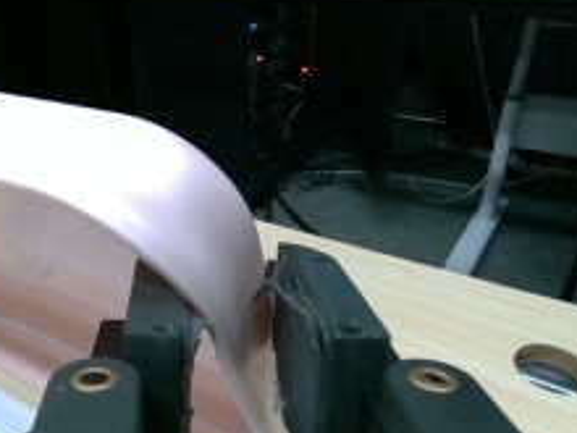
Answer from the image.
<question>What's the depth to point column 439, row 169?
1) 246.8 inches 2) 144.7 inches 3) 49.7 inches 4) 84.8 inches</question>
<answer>4</answer>
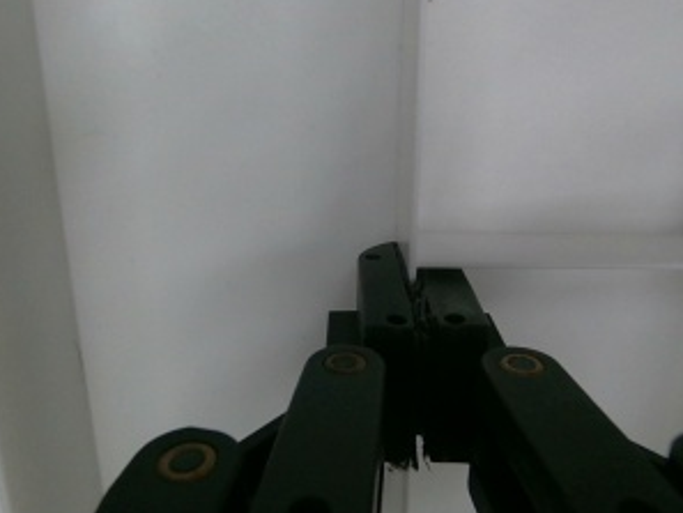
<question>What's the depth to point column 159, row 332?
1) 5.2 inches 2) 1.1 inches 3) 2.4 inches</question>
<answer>1</answer>
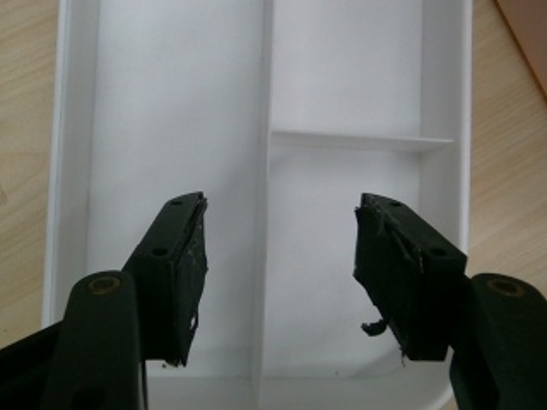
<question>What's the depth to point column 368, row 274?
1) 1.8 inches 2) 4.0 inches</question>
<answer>2</answer>
